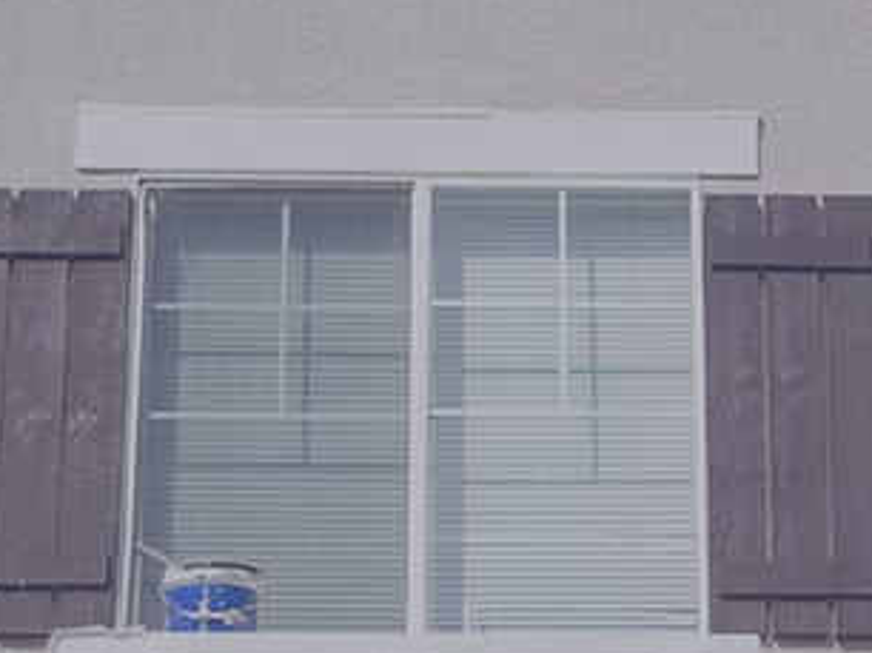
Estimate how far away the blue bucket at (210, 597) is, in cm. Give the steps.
Edge pixels: (160, 595), (261, 595)
True size ≈ 28.4 cm
Size in the image = 261 - 160 = 101 px
Focal length ≈ 3050 px
Distance = focal length * true size / size in the image = 3050 * 28.4 / 101 = 857.6 cm
